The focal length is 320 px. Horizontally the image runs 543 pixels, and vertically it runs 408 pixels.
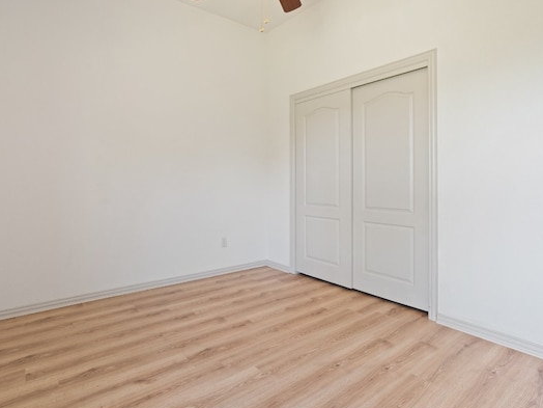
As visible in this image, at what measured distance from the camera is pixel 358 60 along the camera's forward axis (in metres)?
3.05

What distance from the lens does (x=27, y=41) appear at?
250 centimetres

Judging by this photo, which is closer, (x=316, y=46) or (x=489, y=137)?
(x=489, y=137)

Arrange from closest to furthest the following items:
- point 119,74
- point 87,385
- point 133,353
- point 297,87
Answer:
1. point 87,385
2. point 133,353
3. point 119,74
4. point 297,87

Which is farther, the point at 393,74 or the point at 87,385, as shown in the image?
the point at 393,74

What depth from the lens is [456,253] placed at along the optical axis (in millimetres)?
2475

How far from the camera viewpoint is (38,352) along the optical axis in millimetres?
1973

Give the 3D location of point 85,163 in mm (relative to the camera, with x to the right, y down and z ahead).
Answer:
(-1710, -372, 2806)

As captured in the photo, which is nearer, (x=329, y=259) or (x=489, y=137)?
(x=489, y=137)

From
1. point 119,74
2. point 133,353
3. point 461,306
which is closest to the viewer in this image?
point 133,353

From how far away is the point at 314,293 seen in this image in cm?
319

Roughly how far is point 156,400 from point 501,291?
2.26 meters

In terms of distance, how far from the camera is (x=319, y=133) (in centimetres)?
350

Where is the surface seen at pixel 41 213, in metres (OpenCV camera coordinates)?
(-1.97, 0.08, 2.59)

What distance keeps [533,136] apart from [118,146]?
3.21 m

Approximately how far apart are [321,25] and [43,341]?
147 inches

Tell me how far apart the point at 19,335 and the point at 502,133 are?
3.62 meters

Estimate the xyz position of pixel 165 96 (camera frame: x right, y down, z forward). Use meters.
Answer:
(-1.12, -1.14, 3.28)

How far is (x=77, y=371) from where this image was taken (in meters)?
1.78

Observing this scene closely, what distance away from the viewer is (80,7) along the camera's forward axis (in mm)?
2746

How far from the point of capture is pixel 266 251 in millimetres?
4175

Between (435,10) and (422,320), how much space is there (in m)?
2.36

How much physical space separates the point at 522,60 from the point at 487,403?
6.50ft
